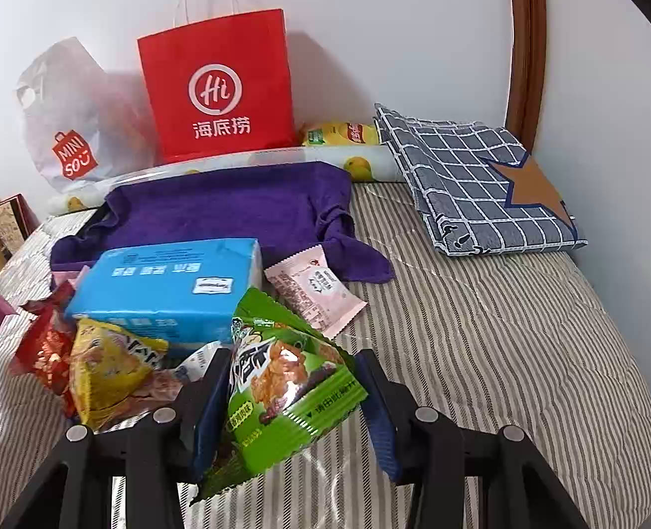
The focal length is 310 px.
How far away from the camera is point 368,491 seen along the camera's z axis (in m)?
0.145

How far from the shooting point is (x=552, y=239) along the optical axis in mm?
315

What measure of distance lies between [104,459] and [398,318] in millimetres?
233

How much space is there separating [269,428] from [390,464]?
0.112 ft

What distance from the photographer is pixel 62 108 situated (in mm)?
310

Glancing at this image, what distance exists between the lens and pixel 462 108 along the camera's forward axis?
52.9 cm

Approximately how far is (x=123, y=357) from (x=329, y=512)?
0.509ft

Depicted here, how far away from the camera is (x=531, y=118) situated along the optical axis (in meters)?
0.477

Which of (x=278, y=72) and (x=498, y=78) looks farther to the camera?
(x=498, y=78)

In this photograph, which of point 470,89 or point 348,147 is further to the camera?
point 470,89

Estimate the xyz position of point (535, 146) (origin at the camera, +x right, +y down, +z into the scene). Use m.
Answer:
(0.449, -0.251, 0.500)

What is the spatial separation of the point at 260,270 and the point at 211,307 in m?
0.067

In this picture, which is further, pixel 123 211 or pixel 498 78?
pixel 498 78

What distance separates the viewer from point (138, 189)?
40.7 centimetres

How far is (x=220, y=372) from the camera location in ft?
0.297

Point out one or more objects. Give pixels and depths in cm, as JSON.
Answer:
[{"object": "green foil snack packet", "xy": [287, 381], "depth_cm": 8.2}, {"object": "striped bed", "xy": [474, 331], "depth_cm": 24.0}]

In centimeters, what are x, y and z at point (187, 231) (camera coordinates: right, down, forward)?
(-17.0, -4.3, 35.1)

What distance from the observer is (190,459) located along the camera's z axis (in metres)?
0.057
